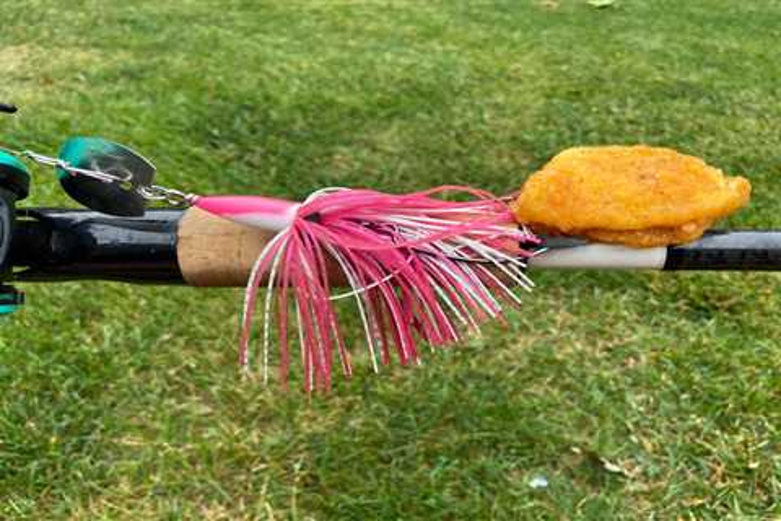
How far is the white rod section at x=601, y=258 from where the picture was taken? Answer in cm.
40.3 centimeters.
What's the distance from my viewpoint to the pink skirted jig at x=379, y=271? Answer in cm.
40.1 centimeters.
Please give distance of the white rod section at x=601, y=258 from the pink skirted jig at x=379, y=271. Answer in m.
0.073 meters.
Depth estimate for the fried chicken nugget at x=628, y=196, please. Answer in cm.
39.7 centimeters.
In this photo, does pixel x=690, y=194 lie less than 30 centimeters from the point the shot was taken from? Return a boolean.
False
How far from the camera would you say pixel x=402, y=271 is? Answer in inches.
15.8 inches.
